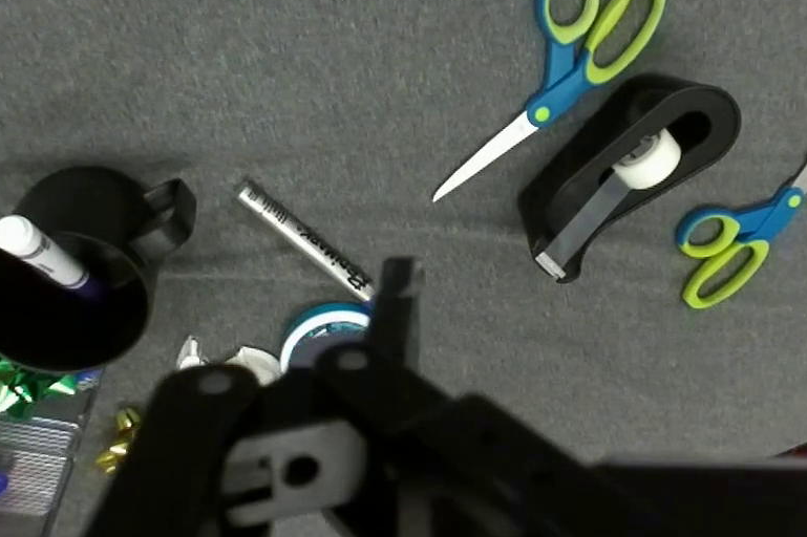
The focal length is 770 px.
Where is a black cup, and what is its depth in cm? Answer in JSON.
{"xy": [78, 205], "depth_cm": 40.1}
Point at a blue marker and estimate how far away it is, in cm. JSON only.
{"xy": [300, 236], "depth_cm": 50.6}
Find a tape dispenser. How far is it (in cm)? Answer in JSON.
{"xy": [547, 193], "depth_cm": 51.0}
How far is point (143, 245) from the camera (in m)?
0.397
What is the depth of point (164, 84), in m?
0.452
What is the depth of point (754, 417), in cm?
71.2
